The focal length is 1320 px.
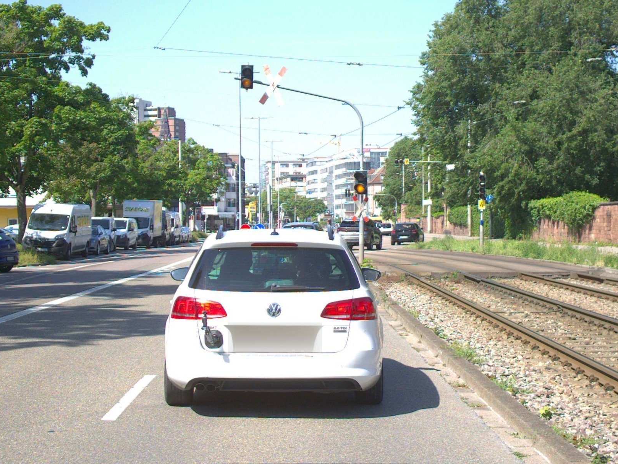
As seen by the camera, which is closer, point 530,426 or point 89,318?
point 530,426

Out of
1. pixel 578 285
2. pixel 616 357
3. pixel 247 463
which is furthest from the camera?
pixel 578 285

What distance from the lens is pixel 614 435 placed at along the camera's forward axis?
940cm

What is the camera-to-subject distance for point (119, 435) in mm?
9392

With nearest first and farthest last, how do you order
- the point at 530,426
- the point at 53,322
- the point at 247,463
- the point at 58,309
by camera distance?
the point at 247,463 < the point at 530,426 < the point at 53,322 < the point at 58,309

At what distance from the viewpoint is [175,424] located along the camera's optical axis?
9.91m

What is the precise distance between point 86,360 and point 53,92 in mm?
50770

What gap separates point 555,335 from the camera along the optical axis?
18.3 meters

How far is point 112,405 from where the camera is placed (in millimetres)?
10801

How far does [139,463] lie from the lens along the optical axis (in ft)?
27.1

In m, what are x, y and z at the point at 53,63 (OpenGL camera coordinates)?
(-12.06, 7.91, -62.48)

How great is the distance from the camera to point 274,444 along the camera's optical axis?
9014 mm

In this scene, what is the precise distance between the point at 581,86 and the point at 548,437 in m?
73.2

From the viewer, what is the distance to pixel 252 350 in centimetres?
971

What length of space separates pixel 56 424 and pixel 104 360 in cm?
455

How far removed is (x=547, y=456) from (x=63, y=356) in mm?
7449

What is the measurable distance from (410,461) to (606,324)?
37.0 ft

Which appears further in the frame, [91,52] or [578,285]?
[91,52]

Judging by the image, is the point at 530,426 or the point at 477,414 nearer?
the point at 530,426

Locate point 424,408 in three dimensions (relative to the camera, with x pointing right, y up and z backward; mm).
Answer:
(933, -1420, -10715)

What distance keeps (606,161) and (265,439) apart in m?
72.7

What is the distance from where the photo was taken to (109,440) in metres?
9.16

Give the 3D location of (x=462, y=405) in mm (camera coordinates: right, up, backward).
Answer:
(1289, -1445, -11130)
